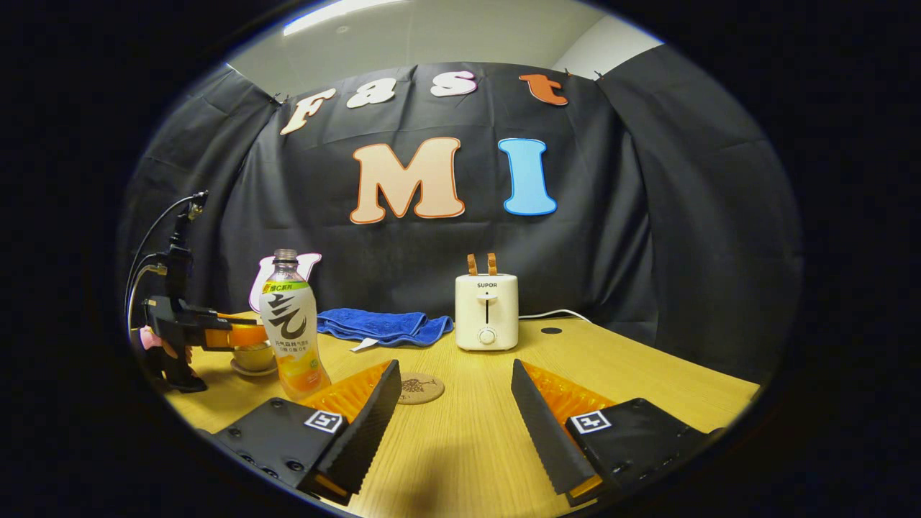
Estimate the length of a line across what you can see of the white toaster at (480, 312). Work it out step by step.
True size ≈ 13.2 cm
Endpoints: (455, 312), (518, 312)
Size in pixels = 518 − 455 = 63 px
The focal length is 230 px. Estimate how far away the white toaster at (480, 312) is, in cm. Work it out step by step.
Distance from the camera = focal length × true size / size in pixels = 230 × 13.2 / 63 = 48.2 cm
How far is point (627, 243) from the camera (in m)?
0.661
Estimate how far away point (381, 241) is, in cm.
75.4
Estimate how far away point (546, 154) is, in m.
0.692
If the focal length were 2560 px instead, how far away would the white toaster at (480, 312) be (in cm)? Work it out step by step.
Distance from the camera = focal length × true size / size in pixels = 2560 × 13.2 / 63 = 536.4 cm
